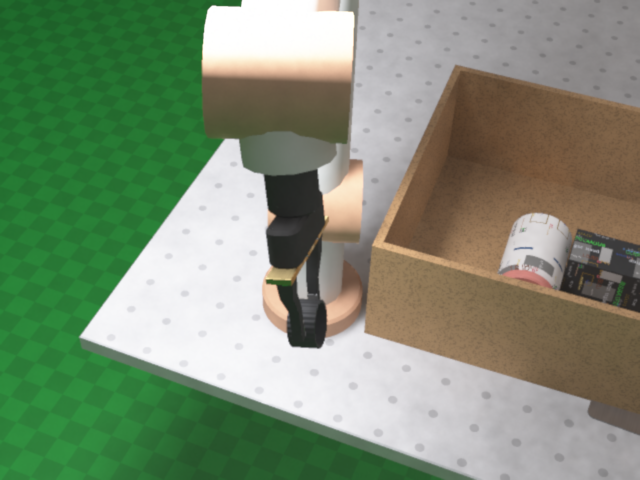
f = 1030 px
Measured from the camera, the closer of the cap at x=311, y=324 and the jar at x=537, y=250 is the cap.
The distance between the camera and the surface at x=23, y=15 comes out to 3.33 m.
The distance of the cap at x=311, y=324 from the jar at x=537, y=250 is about 0.57 m.
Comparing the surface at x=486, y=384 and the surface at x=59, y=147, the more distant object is the surface at x=59, y=147.
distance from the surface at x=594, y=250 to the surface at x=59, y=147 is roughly 1.87 m
